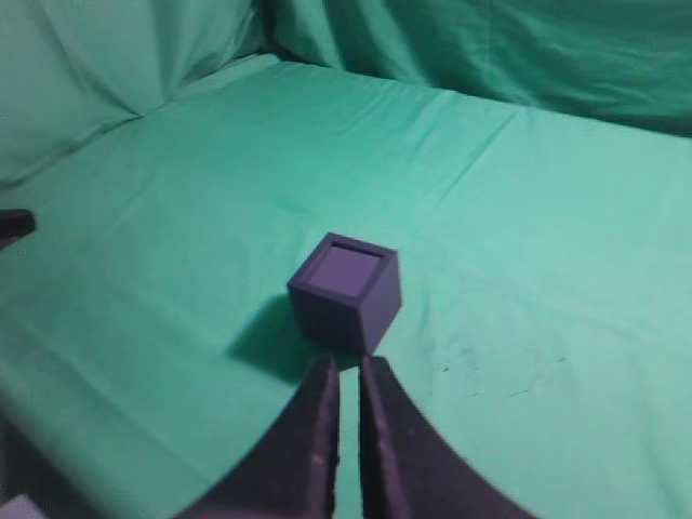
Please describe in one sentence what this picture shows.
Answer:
A dark gripper is positioned near a small purple block with a recessed top, which rests on a surface covered in green cloth.
How much is the distance from the box near <346, 289> to the cube groove near <343, 266>? Round it.
Answer:
0.03 metres
How far from the camera would you say the box near <346, 289> is? Round it.
Answer:
0.48 metres
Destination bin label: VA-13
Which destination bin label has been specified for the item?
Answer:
The specified destination bin label is VA-13.
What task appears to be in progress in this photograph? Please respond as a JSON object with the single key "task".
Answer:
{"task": "approaching a block with a gripper, apparently to pick it up"}
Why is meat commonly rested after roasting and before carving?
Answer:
Resting allows the meat to retain more of its juices when it is carved.
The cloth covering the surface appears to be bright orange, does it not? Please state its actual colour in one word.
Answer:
Green
